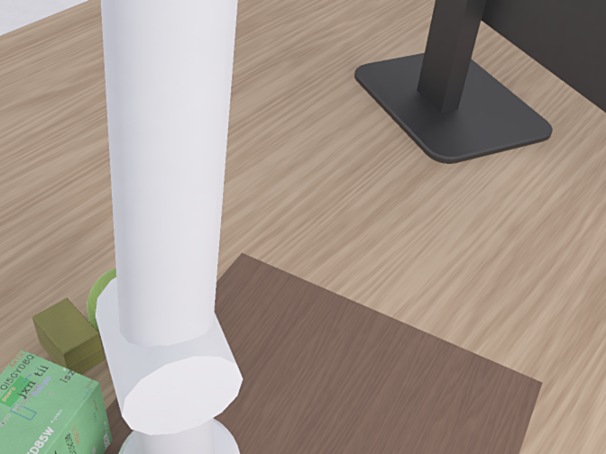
1. For this image, is point x=48, y=345 less than 0.39 m away from the camera?
nope
2. What's the range from the camera to the block at x=68, y=337? A rough figure will do.
about 0.53 m
3. Estimate the camera's range to the monitor at x=489, y=109. A rough figure will do.
about 0.87 m
4. What's the distance from my viewpoint to point x=228, y=145? A rough figure will do.
about 0.79 m
5. What's the distance to point x=21, y=221 from the camera position? A rough figure will do.
about 0.68 m
6. Range to point x=133, y=278? A rough figure will do.
about 0.32 m
